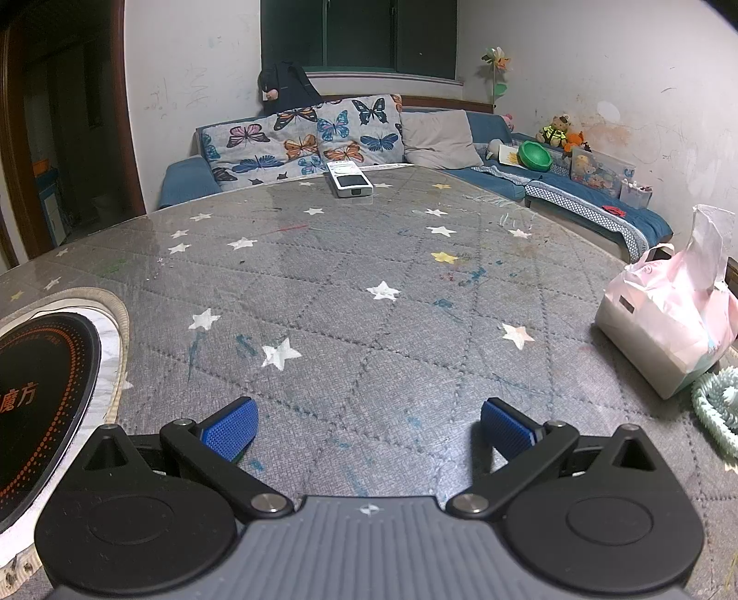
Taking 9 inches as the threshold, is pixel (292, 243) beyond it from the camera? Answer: Yes
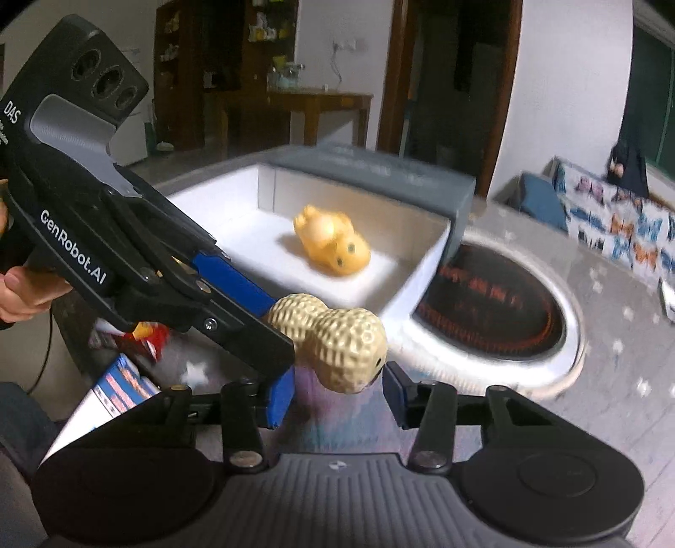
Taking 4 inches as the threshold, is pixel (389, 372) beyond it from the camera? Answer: Yes
